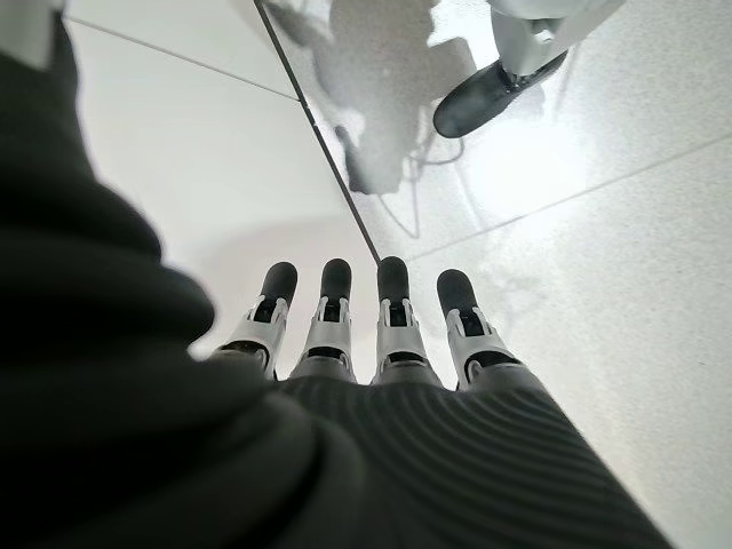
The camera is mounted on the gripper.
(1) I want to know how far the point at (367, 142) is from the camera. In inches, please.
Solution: 22.9
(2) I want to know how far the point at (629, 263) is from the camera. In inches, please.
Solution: 20.4
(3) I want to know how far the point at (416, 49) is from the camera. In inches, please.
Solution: 21.2
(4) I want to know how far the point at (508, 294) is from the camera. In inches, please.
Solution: 22.3
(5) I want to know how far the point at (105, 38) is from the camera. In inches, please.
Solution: 9.8
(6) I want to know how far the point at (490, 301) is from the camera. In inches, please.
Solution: 22.6
